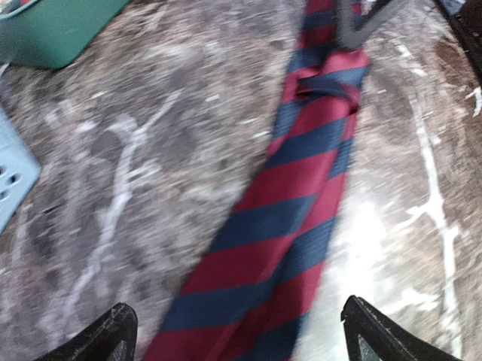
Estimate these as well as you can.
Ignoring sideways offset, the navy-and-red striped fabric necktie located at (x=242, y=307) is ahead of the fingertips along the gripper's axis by 2.3 cm.
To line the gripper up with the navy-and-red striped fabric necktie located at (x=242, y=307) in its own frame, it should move 0.1 cm right and 2.2 cm down.
